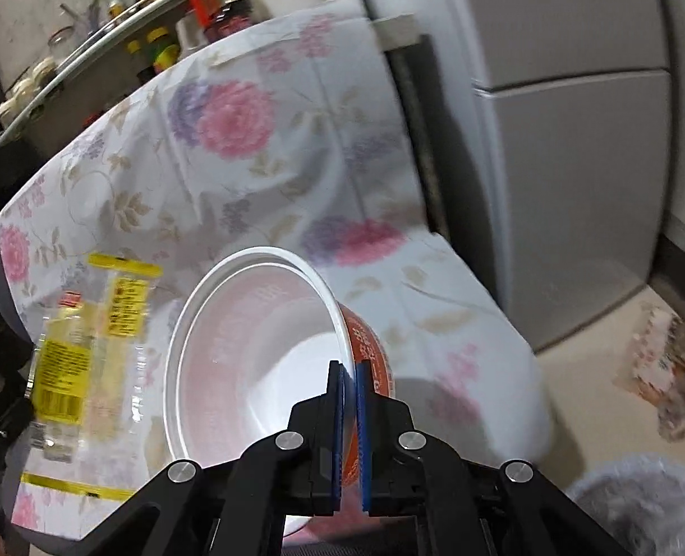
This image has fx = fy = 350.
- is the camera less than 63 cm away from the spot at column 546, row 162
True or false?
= True
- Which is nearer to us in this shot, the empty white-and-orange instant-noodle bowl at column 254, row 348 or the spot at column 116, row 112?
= empty white-and-orange instant-noodle bowl at column 254, row 348
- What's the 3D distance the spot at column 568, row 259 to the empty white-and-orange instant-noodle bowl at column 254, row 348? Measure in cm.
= 60.4
